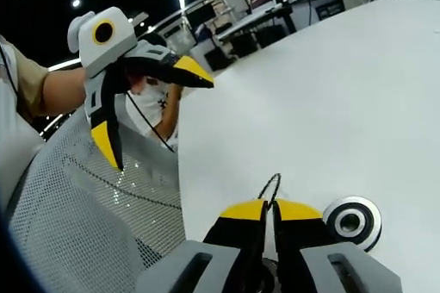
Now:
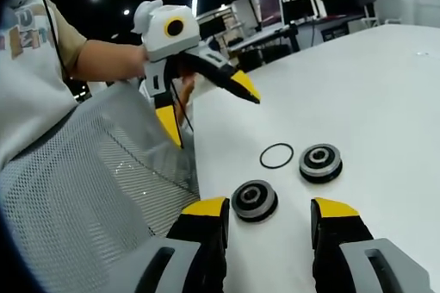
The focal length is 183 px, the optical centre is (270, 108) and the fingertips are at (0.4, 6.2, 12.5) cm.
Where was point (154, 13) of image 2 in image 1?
[80, 24]
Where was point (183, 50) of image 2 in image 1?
[122, 55]
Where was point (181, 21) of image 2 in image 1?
[109, 25]
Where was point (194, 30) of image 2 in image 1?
[127, 30]
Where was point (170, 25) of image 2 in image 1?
[97, 32]
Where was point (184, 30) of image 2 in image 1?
[115, 33]
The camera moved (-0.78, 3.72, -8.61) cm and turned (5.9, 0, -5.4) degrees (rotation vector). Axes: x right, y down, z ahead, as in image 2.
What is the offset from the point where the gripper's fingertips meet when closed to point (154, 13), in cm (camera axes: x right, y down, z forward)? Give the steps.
In image 1: (80, 24)
Lens distortion: too large to triangulate
Depth by eye ≈ 17.0 cm
Right of the camera ≈ -14.3 cm
Down from the camera ≈ -11.7 cm
Offset = (right, down, depth) - fingertips = (-14.3, -11.7, 17.0) - (0.4, 6.2, 12.5) = (-14.7, -17.9, 4.5) cm
If I closed now, would that point be between the fingertips? no
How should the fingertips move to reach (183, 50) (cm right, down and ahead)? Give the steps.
In image 1: (122, 55)
Lens distortion: too large to triangulate
Depth by eye ≈ 22.8 cm
Right of the camera ≈ -12.2 cm
Down from the camera ≈ -8.2 cm
Offset = (right, down, depth) - fingertips = (-12.2, -8.2, 22.8) - (0.4, 6.2, 12.5) = (-12.6, -14.4, 10.3) cm
If I closed now, would that point be between the fingertips? no
